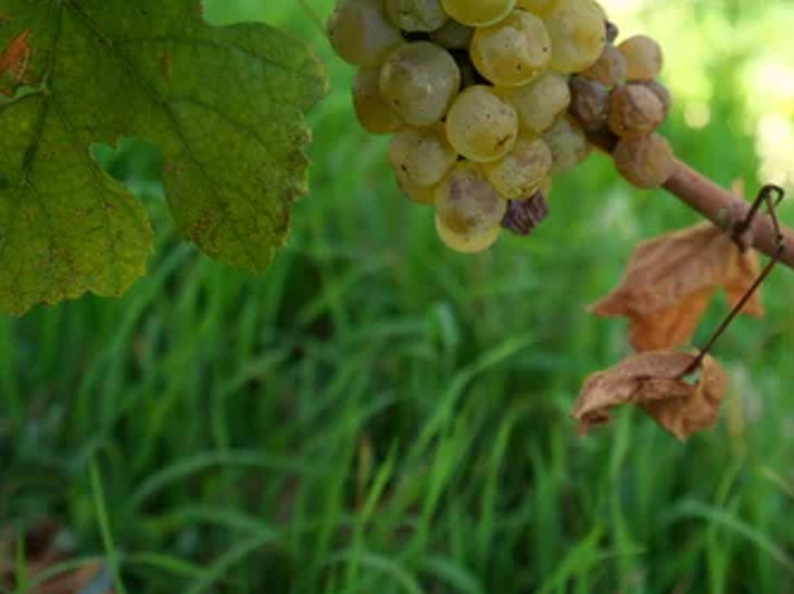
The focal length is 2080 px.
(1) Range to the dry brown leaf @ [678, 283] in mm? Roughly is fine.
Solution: About 464 millimeters.
